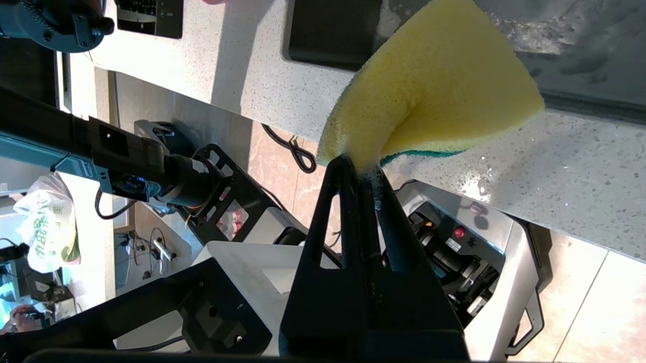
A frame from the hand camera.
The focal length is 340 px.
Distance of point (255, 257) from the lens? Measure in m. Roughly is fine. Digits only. 0.36
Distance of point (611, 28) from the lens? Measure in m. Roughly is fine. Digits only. 0.41
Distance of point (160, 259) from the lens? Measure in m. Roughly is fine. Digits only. 2.89
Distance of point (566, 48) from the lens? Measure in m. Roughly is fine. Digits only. 0.44
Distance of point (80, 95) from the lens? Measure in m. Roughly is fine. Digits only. 1.12
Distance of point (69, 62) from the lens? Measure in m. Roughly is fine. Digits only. 1.12
